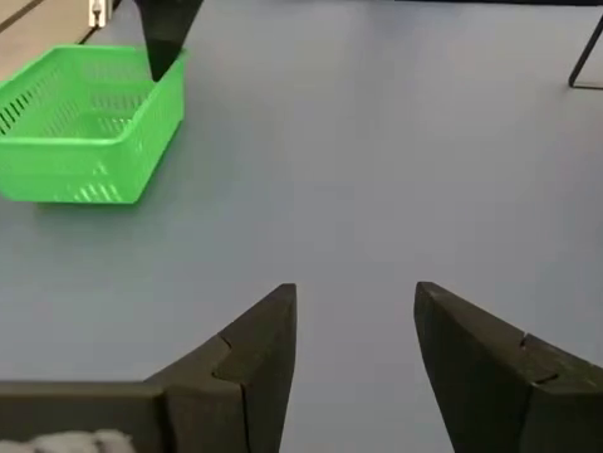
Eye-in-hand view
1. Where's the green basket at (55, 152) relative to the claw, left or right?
The answer is left.
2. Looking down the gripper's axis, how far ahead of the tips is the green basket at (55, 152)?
122 millimetres from the fingertips.
